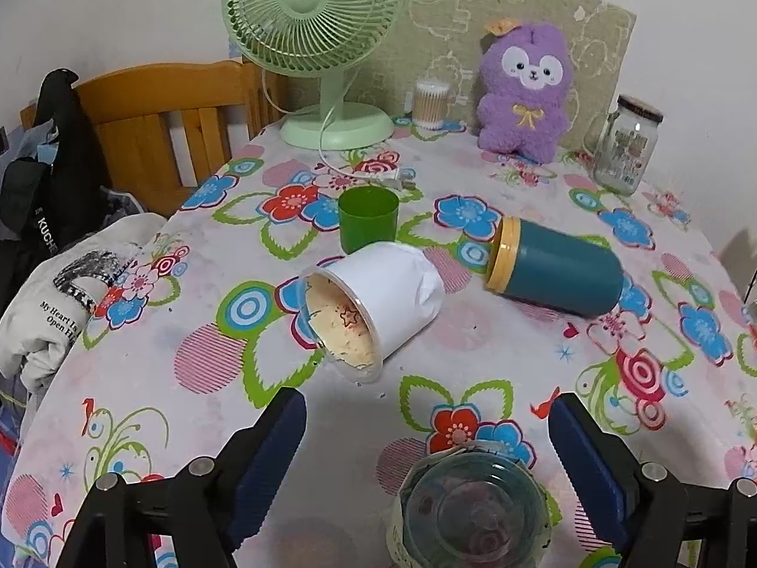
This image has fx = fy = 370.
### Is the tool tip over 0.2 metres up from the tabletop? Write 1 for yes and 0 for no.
0.

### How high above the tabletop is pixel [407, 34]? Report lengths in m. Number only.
0.149

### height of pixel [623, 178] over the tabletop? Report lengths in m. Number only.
0.028

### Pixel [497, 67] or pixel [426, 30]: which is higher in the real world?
pixel [426, 30]

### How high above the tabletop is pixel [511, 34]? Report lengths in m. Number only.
0.179

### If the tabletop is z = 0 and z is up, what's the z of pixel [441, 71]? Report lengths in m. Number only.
0.090

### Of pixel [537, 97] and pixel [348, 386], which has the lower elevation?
pixel [348, 386]

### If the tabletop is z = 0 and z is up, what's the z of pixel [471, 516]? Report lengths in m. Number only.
0.072

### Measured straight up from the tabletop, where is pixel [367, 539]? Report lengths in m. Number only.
0.000

